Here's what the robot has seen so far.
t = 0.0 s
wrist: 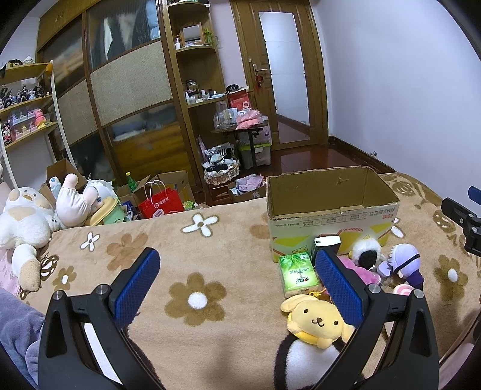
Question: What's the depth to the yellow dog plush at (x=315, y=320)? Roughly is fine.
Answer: Roughly 18 cm

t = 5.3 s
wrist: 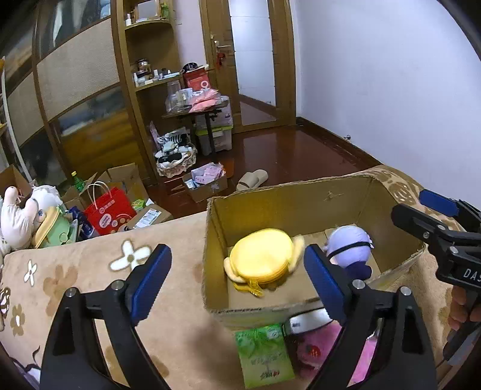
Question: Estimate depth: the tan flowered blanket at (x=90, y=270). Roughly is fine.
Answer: Roughly 26 cm

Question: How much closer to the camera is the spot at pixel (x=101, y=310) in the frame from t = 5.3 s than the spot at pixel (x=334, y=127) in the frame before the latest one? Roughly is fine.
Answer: 187 cm

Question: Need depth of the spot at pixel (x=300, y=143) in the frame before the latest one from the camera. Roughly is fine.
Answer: Roughly 206 cm

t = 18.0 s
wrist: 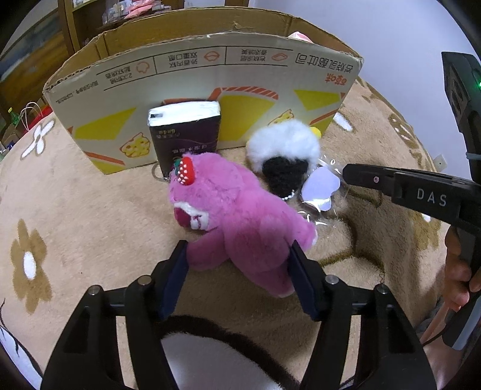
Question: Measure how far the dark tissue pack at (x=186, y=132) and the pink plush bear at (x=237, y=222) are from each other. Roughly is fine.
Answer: Roughly 6 cm

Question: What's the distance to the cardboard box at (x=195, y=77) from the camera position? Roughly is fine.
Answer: Roughly 9 cm

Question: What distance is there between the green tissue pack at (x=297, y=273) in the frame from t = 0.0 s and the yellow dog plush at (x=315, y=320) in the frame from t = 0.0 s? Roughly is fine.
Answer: Roughly 9 cm

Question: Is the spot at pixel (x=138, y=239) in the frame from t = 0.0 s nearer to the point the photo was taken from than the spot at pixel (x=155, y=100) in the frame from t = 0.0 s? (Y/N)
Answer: Y

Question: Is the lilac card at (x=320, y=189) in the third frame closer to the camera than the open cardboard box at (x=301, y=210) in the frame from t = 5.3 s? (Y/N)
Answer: Y

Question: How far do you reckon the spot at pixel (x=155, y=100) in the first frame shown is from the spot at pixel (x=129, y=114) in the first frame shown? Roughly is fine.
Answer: Roughly 24 cm

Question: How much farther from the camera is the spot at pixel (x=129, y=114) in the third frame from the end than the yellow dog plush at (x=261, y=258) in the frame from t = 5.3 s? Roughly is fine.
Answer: 88 cm

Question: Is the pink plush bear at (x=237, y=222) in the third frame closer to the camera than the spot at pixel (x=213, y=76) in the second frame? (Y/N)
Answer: Y

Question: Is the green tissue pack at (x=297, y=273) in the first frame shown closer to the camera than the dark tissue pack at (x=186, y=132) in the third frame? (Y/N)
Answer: N

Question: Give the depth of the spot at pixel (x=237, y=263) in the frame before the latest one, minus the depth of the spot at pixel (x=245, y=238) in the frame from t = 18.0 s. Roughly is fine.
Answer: 13 cm

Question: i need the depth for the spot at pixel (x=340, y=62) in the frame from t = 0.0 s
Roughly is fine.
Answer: Roughly 131 cm

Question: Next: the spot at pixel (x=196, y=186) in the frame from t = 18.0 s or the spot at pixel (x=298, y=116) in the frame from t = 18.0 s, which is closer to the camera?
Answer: The spot at pixel (x=196, y=186) in the frame from t = 18.0 s

